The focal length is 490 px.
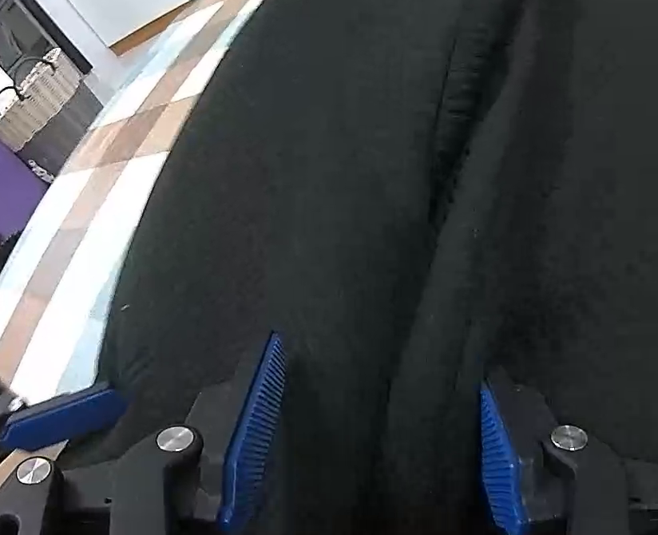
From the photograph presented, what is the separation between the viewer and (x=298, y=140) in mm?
171

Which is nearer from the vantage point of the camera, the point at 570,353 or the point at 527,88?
the point at 570,353

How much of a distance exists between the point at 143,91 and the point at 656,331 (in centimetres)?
38.6

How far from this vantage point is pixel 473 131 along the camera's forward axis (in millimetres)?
152

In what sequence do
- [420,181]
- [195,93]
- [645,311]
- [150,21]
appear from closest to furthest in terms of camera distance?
[645,311] → [420,181] → [195,93] → [150,21]

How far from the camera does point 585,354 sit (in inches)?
4.34

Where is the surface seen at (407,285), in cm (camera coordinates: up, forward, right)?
(-0.5, 13.5, 2.2)

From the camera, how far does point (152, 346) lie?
0.498 feet

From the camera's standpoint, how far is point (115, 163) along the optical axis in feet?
1.008

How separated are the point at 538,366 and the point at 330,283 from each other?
61 millimetres

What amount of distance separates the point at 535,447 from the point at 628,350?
4.9 centimetres

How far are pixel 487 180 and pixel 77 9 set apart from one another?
311.7 cm

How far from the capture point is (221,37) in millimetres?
349

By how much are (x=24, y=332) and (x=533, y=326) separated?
0.273 m

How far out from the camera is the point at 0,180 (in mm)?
1297

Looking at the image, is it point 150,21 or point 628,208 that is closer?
point 628,208

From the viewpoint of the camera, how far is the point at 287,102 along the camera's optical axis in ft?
0.597

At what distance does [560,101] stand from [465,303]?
0.087m

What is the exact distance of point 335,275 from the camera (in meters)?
0.139

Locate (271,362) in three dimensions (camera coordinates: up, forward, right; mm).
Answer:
(-22, 112, -13)

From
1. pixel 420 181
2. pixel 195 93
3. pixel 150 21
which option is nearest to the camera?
pixel 420 181

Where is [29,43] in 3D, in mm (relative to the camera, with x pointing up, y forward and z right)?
(1336, 2385, -1919)
